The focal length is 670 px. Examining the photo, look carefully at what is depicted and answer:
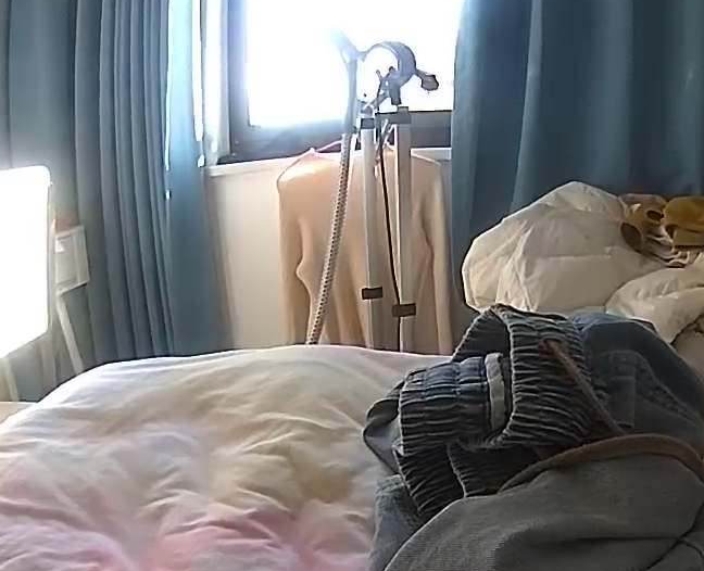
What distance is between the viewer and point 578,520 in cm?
28.7

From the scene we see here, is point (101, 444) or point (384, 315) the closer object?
point (101, 444)

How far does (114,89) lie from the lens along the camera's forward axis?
170.7cm

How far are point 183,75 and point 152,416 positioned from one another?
1326 millimetres

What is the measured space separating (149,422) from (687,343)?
862mm

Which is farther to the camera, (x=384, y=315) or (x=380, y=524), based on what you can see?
(x=384, y=315)

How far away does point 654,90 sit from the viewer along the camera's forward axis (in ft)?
4.687

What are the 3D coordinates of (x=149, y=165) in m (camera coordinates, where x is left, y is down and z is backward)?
(0.538, -0.336, -1.701)

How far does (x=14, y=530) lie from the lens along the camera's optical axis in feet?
1.354

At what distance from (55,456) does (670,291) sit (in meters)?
0.984

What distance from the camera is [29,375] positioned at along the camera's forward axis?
69.23 inches

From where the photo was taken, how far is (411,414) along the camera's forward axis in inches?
14.27

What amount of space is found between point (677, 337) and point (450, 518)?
0.864 m

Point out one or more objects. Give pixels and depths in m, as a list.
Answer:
- garment steamer stand (377, 193): 1.490 m

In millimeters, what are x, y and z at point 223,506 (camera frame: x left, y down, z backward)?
(93, 148, -441)

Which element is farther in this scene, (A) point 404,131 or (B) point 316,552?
(A) point 404,131

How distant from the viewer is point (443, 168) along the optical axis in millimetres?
1578

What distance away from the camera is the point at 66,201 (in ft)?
5.936
